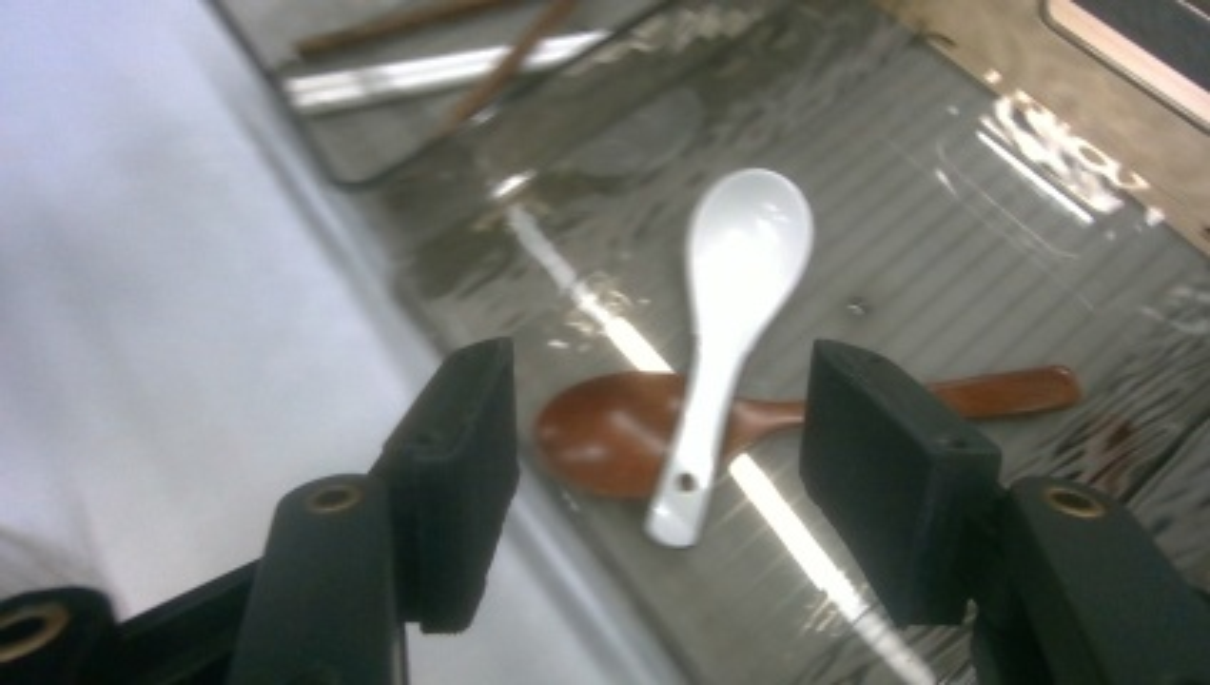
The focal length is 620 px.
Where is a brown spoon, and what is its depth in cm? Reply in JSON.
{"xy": [606, 423], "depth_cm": 19.7}
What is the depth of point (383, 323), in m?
0.239
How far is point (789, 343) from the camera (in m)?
0.227
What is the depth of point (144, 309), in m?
0.245
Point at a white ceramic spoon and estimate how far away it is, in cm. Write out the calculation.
Location: (754, 224)
Endpoints: (651, 536), (772, 173)
Size in pixels = sqrt((772 - 651)^2 + (536 - 173)^2) = 383 px
Physical size ≈ 13.4 cm
Distance from the camera = focal length * physical size / size in pixels = 620 * 13.4 / 383 = 21.7 cm
